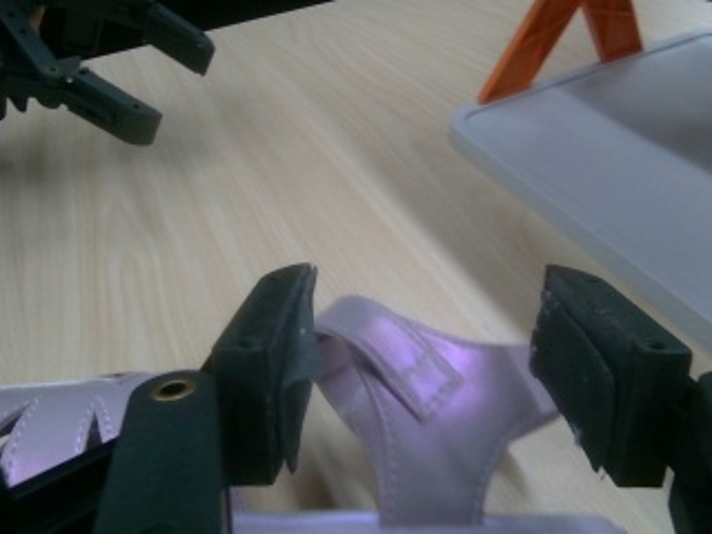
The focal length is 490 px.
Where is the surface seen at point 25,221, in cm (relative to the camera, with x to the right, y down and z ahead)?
(-18.5, -2.6, 28.0)

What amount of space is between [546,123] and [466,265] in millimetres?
123

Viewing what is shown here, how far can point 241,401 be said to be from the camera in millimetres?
71

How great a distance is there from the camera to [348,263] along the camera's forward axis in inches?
9.00

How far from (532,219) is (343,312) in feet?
0.545

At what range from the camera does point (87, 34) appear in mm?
283

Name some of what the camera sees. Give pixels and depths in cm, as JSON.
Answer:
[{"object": "low white base plate", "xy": [693, 167], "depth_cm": 24.4}, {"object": "heel strap", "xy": [412, 368], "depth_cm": 10.7}]

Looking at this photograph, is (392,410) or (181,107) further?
(181,107)

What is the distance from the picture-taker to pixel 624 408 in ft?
0.227

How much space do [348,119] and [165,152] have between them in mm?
119

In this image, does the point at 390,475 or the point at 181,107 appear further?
the point at 181,107

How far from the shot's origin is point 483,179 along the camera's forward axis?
262 millimetres

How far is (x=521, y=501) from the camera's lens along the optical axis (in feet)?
0.488

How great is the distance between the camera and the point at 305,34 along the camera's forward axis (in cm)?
43.2

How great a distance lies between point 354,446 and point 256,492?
35mm

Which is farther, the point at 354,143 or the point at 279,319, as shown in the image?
the point at 354,143

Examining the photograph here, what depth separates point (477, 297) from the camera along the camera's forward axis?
20.7 centimetres

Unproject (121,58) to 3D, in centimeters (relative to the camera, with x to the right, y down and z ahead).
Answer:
(-20.2, -18.0, 42.7)
